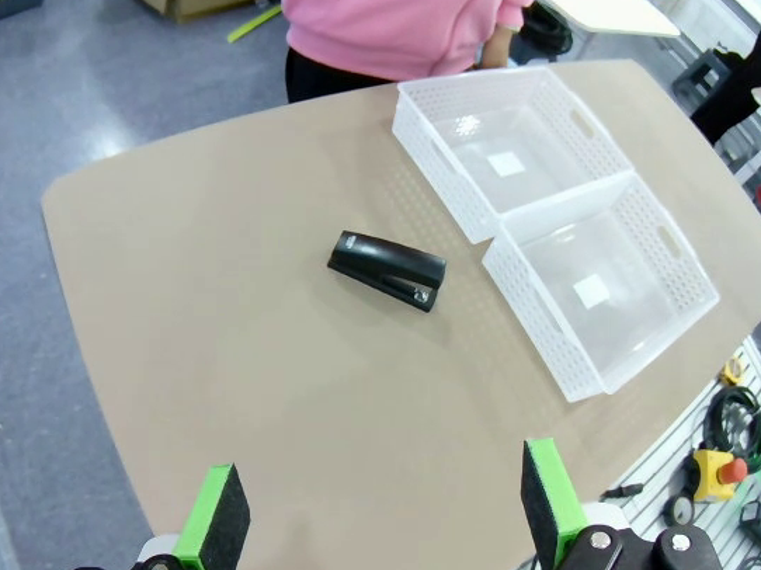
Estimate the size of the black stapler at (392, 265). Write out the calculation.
Actual size ~ 10.9 cm
Edges: (339, 241), (438, 287)
Apparent size = sqrt((438 - 339)**2 + (287 - 241)**2) = 109 px
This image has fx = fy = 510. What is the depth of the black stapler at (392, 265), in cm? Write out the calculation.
Distance from the camera = focal length * actual size / apparent size = 510 * 10.9 / 109 = 51.0 cm
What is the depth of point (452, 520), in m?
0.45
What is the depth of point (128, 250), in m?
0.50
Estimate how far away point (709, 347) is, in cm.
60.1
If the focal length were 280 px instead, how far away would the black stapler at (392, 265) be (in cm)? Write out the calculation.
Distance from the camera = focal length * actual size / apparent size = 280 * 10.9 / 109 = 28.0 cm
